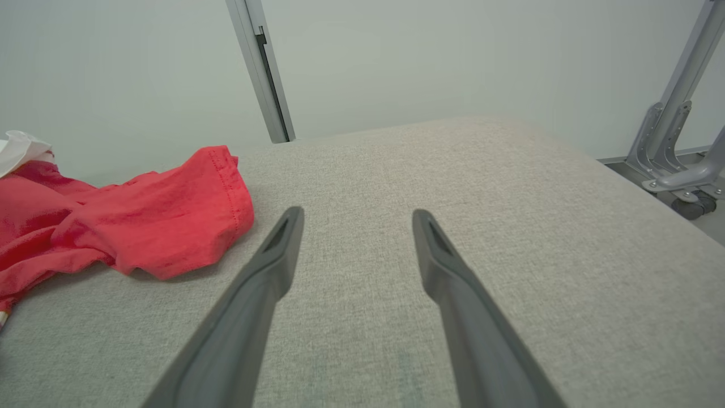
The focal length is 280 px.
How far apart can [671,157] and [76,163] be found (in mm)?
1548

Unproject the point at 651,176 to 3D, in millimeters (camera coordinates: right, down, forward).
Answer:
(739, -64, 674)

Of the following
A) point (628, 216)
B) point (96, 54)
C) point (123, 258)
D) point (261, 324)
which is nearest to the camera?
point (261, 324)

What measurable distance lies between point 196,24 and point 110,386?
642 millimetres

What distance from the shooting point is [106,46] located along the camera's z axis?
552mm

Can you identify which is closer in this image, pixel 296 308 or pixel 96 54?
pixel 296 308

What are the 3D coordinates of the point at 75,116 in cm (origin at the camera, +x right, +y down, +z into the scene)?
(-68.6, -20.3, 62.6)

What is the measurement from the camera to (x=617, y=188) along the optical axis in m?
0.25

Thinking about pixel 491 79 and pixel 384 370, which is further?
pixel 491 79

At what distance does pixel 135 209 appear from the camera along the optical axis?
213 millimetres

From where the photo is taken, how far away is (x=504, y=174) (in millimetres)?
279

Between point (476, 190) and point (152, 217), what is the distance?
0.28 meters

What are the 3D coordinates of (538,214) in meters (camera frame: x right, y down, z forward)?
(0.148, 0.011, 0.229)

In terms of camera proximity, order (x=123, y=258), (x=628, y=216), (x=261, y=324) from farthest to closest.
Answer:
(x=628, y=216), (x=123, y=258), (x=261, y=324)

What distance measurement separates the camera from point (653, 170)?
2.238 feet

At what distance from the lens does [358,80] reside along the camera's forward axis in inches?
25.10

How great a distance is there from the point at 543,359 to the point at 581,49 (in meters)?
0.75

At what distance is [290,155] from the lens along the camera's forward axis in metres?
0.37

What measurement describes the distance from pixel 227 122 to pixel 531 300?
707mm

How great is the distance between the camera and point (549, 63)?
626mm

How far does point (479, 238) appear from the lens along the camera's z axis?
214mm

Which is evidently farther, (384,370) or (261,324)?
(384,370)
